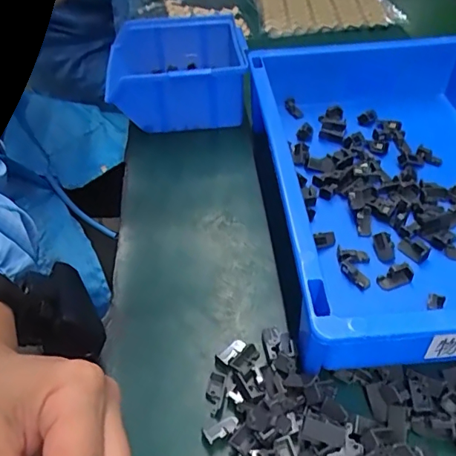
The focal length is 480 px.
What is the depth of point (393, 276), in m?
0.318
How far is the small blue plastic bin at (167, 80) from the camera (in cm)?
48.9
